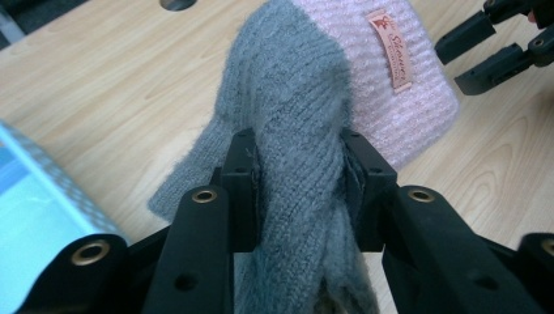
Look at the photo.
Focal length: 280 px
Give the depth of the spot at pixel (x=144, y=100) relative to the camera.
0.292 metres or so.

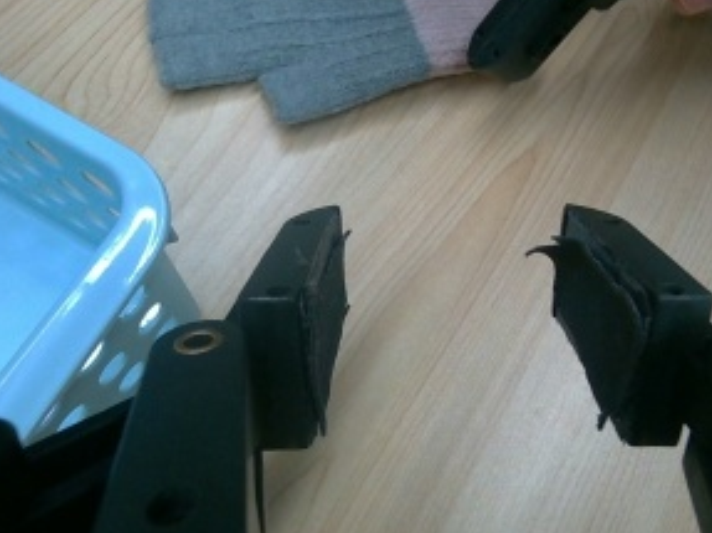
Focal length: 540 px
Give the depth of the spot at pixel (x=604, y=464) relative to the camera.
0.174 metres or so.

